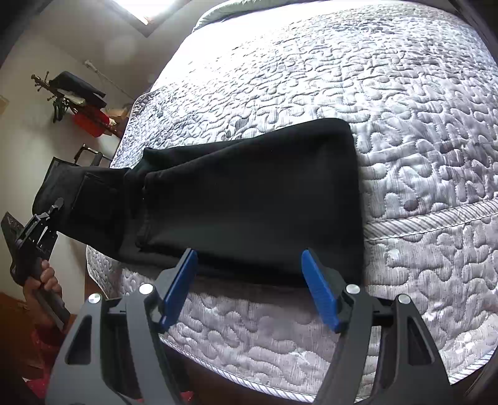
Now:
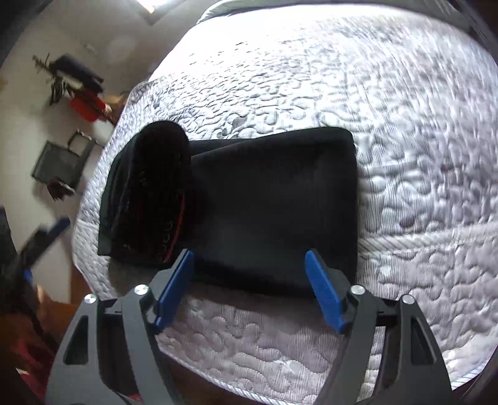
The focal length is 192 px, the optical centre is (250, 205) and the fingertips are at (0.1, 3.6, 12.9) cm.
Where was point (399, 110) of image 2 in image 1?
[394, 97]
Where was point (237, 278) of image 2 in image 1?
[250, 271]
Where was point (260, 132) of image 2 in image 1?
[262, 131]
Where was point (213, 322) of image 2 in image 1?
[228, 317]
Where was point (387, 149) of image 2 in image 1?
[386, 136]
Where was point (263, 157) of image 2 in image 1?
[262, 155]
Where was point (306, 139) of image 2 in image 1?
[302, 133]
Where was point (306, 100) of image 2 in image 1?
[304, 96]
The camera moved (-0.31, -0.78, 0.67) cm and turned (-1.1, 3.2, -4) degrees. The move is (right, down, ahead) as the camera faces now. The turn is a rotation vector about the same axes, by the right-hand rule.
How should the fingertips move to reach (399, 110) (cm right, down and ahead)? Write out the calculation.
In image 1: (394, 97)
Lens distortion: too large to triangulate
Depth ≈ 14.4 cm
Right of the camera ≈ 16.5 cm
Down from the camera ≈ -10.6 cm
From the fingertips = (right, down, depth) − fingertips = (16.5, -10.6, 14.4) − (0.1, 3.6, 12.9) = (16.4, -14.2, 1.5) cm
Between the fingers? no
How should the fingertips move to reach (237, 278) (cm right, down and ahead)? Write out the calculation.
In image 1: (250, 271)
Lens distortion: too large to triangulate
Depth ≈ 15.8 cm
Right of the camera ≈ -1.1 cm
Down from the camera ≈ 6.4 cm
From the fingertips = (right, down, depth) − fingertips = (-1.1, 6.4, 15.8) − (0.1, 3.6, 12.9) = (-1.2, 2.8, 2.9) cm
Between the fingers? no
